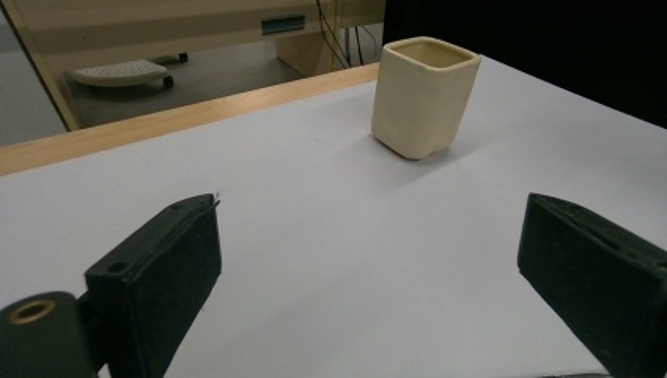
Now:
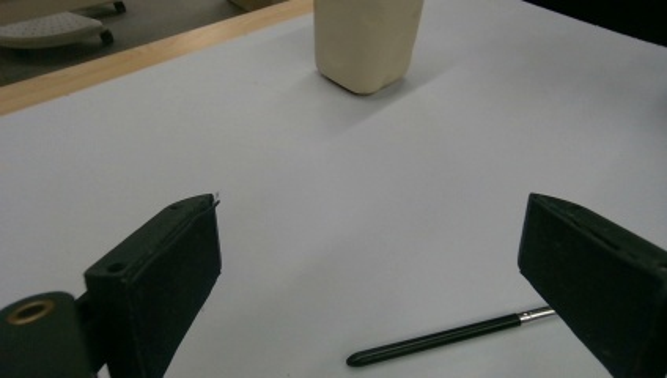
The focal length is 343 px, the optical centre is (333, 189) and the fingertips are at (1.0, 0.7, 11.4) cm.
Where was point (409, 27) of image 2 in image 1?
[459, 106]
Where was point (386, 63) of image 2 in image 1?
[435, 134]
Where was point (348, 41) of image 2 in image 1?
[405, 114]
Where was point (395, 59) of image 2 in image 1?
[444, 131]
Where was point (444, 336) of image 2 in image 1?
out of view
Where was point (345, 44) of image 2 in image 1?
[401, 116]
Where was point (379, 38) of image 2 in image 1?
[433, 114]
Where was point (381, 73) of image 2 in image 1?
[430, 142]
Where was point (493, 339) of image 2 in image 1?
out of view
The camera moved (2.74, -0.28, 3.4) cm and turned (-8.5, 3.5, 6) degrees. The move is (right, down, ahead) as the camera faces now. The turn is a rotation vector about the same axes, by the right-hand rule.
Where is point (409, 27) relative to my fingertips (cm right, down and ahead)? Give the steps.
Same point in image 1: (459, 106)
Lens distortion: small
With the camera's turn undone = (459, 106) rotated by (8.5, -3.5, -6) degrees = (429, 40)
Shift in x = 429 − 409 = 20 px
Pixels from centre = 429 − 333 = 96 px
Depth = (focal length × move right − pixels from centre × move ahead) / shift = (343 × 2.74 − 96 × 3.4) / 20 = (939.82 − 326.4) / 20 = 613.42 / 20 = 30.7 cm
Right of the camera = (x − centre x) × depth / focal length = (409 − 333) × 30.7 / 343 = 6.8 cm
Down from the camera = (y − centre y) × depth / focal length = (27 − 189) × 30.7 / 343 = -14.5 cm
From the fingertips = (right, down, depth) − fingertips = (6.8, -14.5, 30.7) − (1.0, 0.7, 11.4) = (5.8, -15.2, 19.3) cm
Between the fingers? no
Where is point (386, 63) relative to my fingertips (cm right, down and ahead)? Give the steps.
Same point in image 1: (435, 134)
Lens distortion: small
With the camera's turn undone = (435, 134) rotated by (8.5, -3.5, -6) degrees = (407, 72)
Shift in x = 407 − 386 = 21 px
Pixels from centre = 407 − 333 = 74 px
Depth = (focal length × move right − pixels from centre × move ahead) / shift = (343 × 2.74 − 74 × 3.4) / 21 = (939.82 − 251.6) / 21 = 688.22 / 21 = 32.8 cm
Right of the camera = (x − centre x) × depth / focal length = (386 − 333) × 32.8 / 343 = 5.1 cm
Down from the camera = (y − centre y) × depth / focal length = (63 − 189) × 32.8 / 343 = -12.0 cm
From the fingertips = (right, down, depth) − fingertips = (5.1, -12.0, 32.8) − (1.0, 0.7, 11.4) = (4.1, -12.7, 21.4) cm
Between the fingers? no
